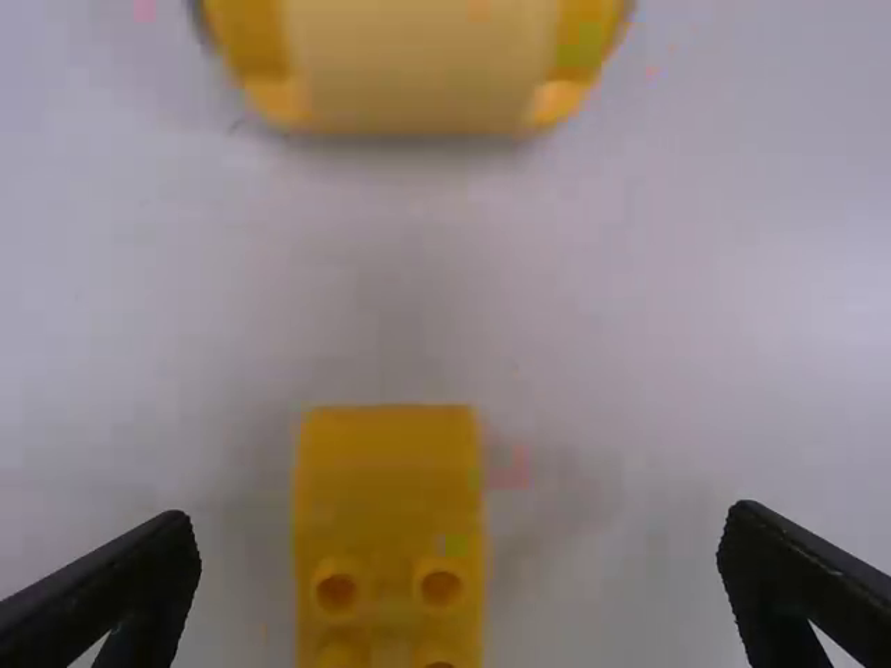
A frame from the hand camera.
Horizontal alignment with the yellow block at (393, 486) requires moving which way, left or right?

Going by the photo, left.

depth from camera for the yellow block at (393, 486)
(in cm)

Depth: 8.4 centimetres.

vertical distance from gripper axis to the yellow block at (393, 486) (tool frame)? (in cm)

Just 1.5 centimetres up.

